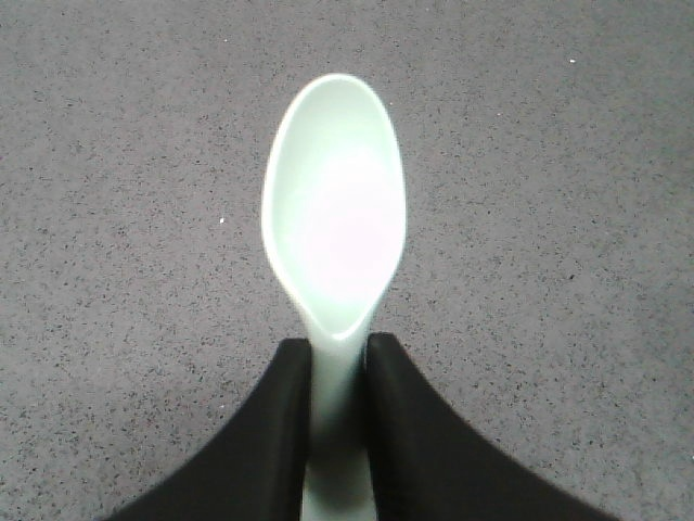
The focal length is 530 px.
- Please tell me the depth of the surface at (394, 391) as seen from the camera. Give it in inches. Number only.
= 3.6
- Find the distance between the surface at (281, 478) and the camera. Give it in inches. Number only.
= 2.7
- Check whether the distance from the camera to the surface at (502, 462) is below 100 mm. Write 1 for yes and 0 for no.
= 1
